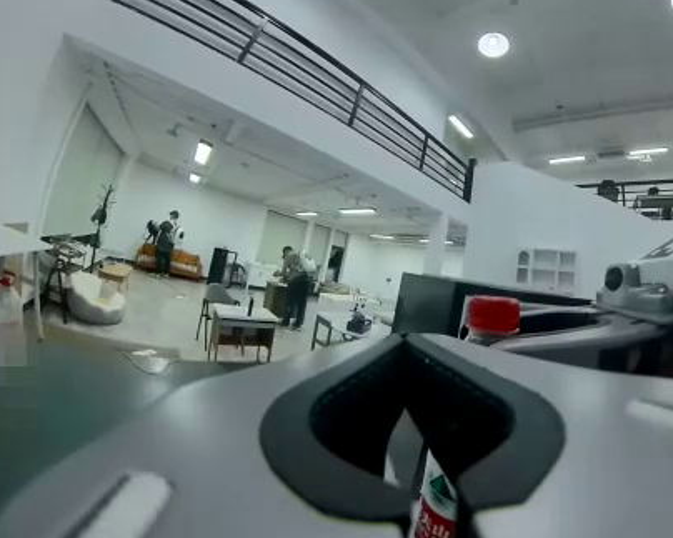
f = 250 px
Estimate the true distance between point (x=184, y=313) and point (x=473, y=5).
About 7.37 metres.
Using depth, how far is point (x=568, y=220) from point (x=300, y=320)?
About 5.21 metres.
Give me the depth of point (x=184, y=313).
About 4.33 metres.
